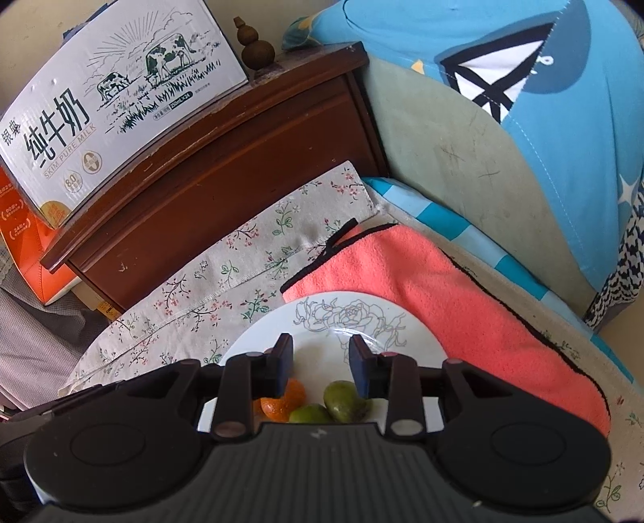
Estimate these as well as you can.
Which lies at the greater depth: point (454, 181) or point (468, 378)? point (454, 181)
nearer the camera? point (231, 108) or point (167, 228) point (231, 108)
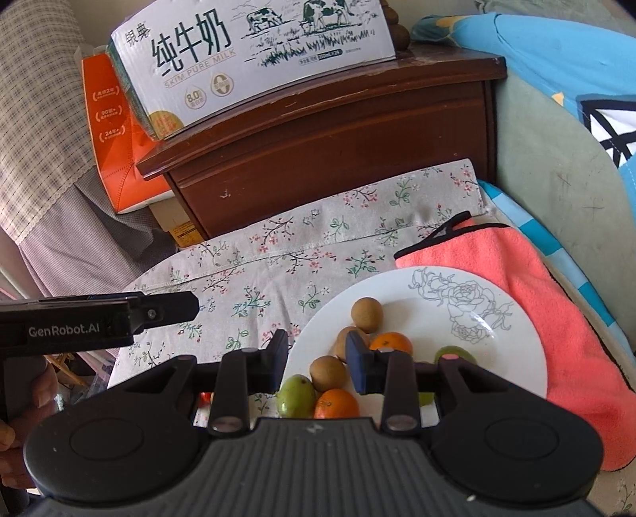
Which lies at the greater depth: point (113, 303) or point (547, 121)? point (547, 121)
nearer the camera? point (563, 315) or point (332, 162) point (563, 315)
